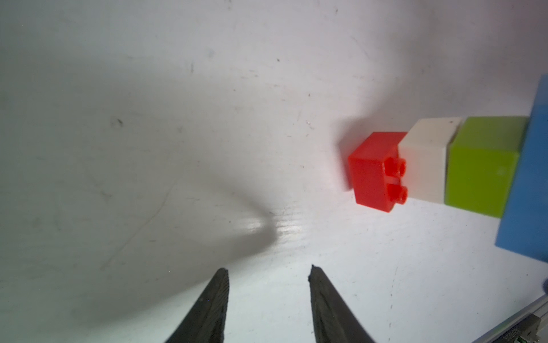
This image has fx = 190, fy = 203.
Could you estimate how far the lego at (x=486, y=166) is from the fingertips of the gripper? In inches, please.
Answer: 3.9
